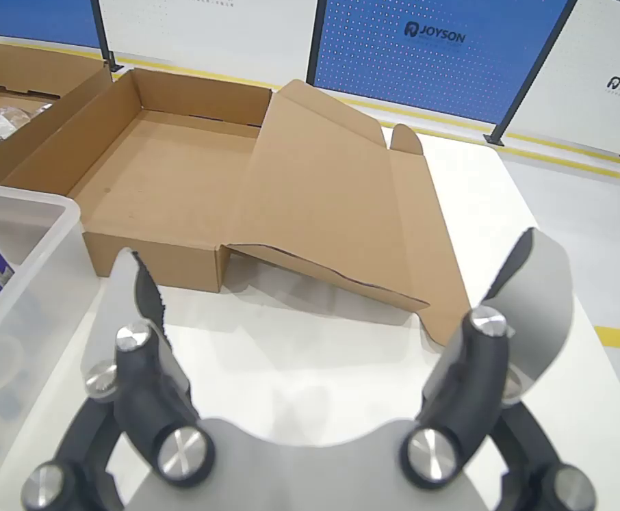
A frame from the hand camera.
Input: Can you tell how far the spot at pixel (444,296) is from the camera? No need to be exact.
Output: About 357mm
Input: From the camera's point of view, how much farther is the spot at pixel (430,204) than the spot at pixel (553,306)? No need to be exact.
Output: About 383mm
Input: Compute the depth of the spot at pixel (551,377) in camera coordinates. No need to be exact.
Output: About 318mm
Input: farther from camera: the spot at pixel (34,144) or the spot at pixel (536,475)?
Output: The spot at pixel (34,144)
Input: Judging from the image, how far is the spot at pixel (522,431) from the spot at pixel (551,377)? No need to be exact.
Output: About 322mm
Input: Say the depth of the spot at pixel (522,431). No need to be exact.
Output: About 72mm
